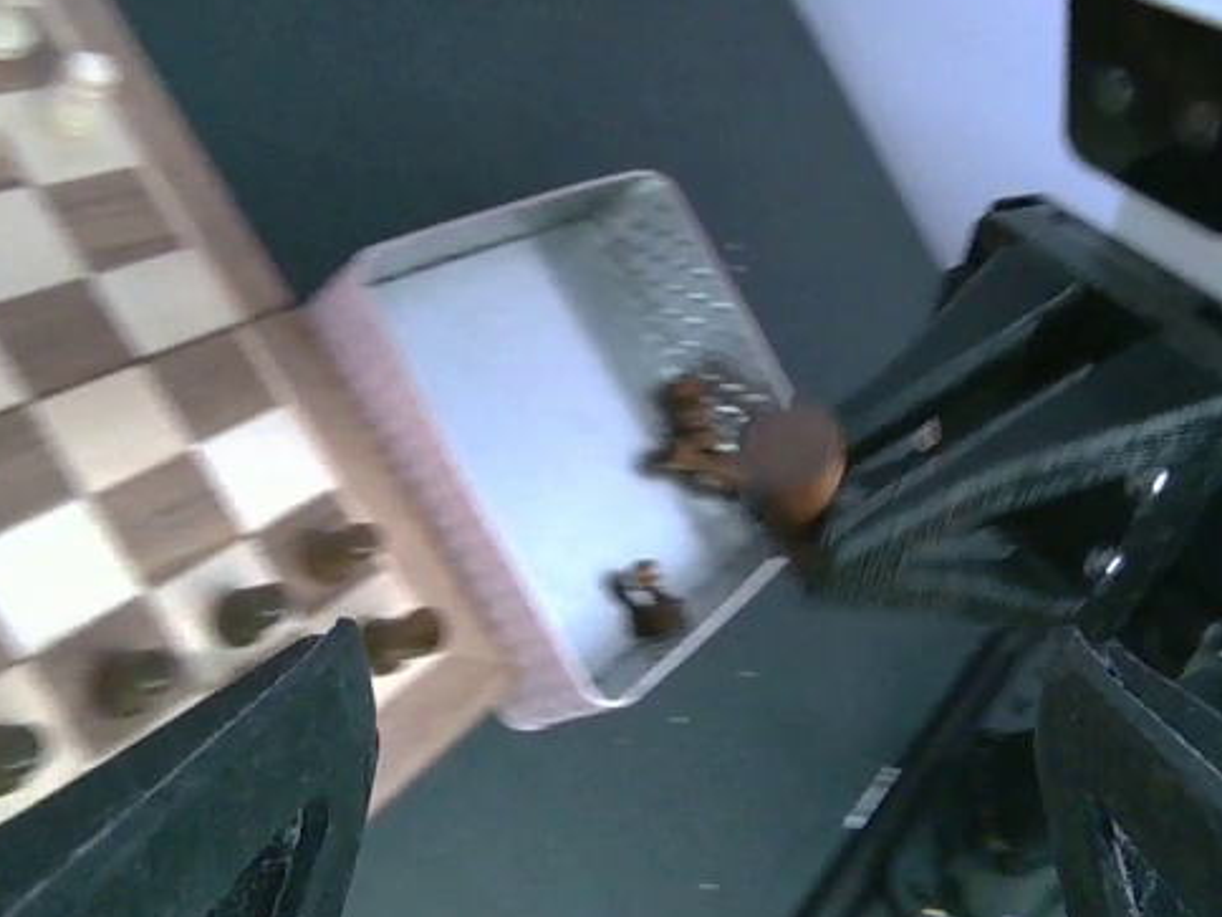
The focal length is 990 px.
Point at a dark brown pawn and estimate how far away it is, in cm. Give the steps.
Pixel: (1, 754)
Edges: (2, 723), (2, 794)
Apparent span = 794 − 723 = 71 px
Actual span ≈ 1.6 cm
Depth = focal length × actual span / apparent span = 990 × 1.6 / 71 = 22.3 cm
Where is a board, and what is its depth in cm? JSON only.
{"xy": [130, 443], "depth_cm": 26.9}
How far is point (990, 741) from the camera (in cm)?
50.1
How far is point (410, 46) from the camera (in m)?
0.43
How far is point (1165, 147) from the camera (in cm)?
18.1
